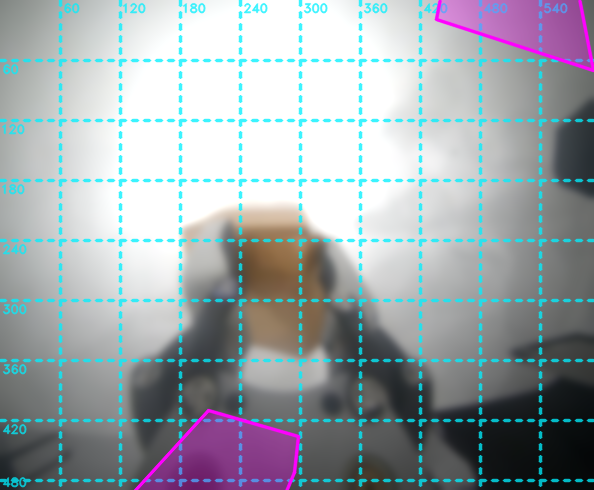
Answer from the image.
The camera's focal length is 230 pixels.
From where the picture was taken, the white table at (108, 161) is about 0.20 m away.
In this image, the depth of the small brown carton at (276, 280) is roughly 0.13 m.
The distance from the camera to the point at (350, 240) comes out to 0.23 m.
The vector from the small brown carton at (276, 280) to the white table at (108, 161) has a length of 0.20 m.
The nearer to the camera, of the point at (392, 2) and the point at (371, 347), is the point at (371, 347).
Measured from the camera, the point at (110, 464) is 1.35 m away.
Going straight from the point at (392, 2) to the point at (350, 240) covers 0.20 m.
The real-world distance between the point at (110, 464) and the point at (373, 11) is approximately 2.47 m.
